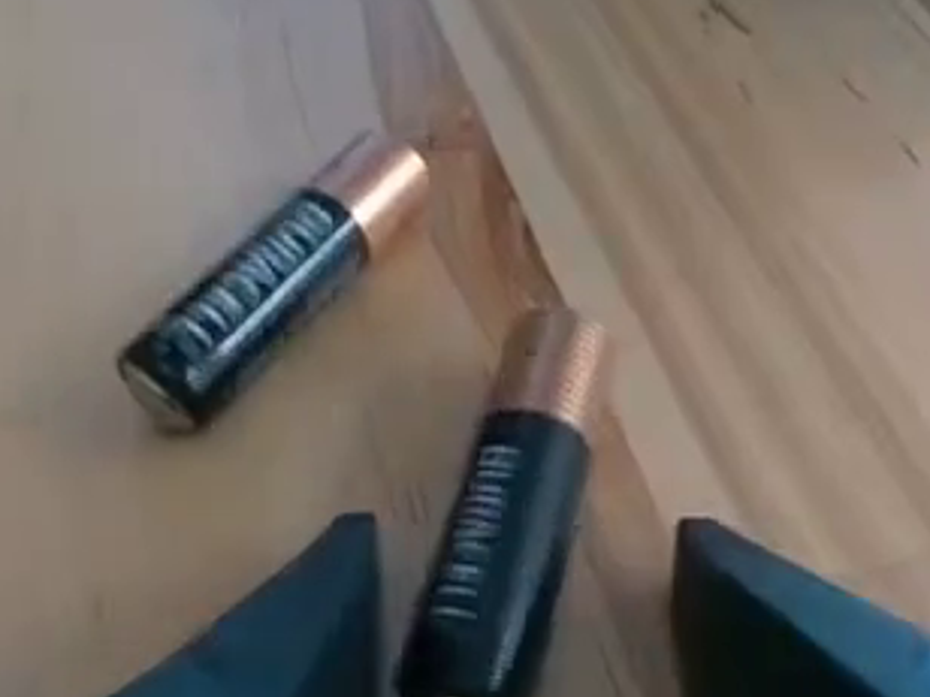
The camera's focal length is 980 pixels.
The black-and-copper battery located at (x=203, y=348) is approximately 1.2 centimeters in width.
